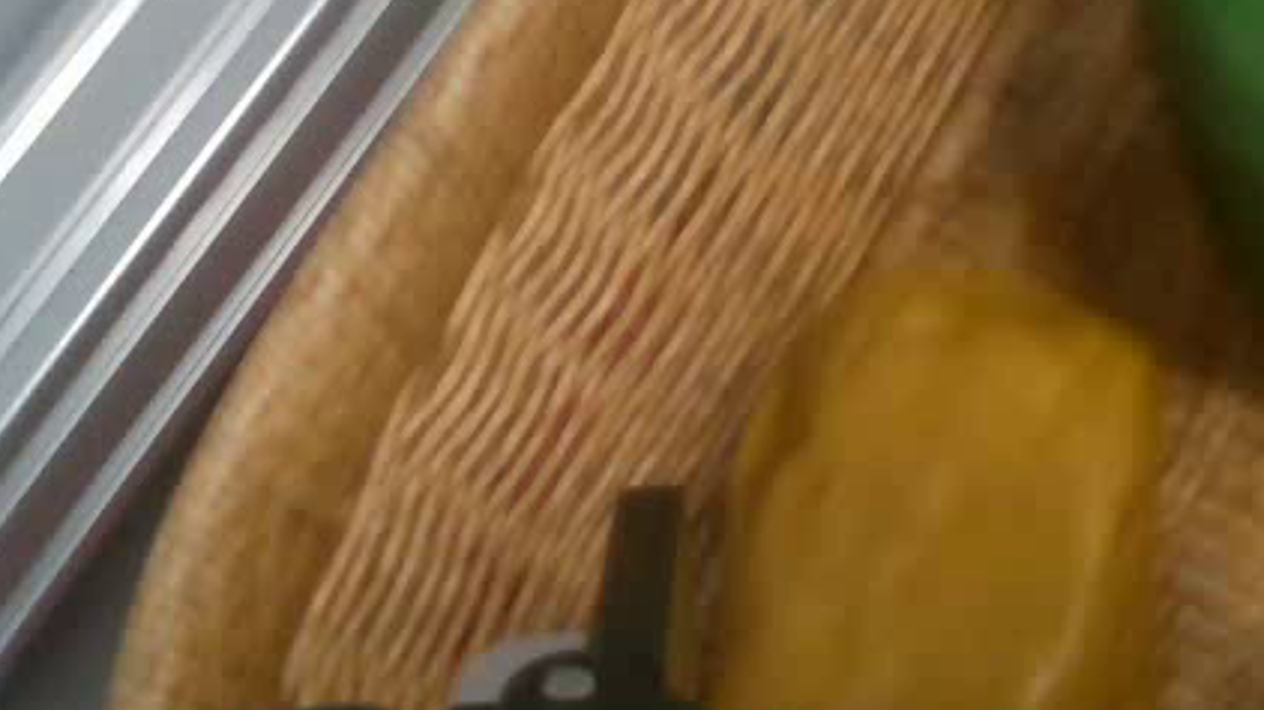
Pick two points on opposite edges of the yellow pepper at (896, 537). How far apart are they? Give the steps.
Physical span ≈ 5.6 cm
Edges: (723, 519), (1155, 564)
Span in pixels = √((1155 - 723)² + (564 - 519)²) = 434 px
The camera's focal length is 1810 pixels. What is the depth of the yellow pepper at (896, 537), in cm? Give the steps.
Distance = focal length × physical span / span in pixels = 1810 × 5.6 / 434 = 23.4 cm
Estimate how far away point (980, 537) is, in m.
0.225
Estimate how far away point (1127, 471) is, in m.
0.231
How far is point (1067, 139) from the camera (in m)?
0.288
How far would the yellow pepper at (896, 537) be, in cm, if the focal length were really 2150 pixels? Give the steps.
Distance = focal length × physical span / span in pixels = 2150 × 5.6 / 434 = 27.7 cm
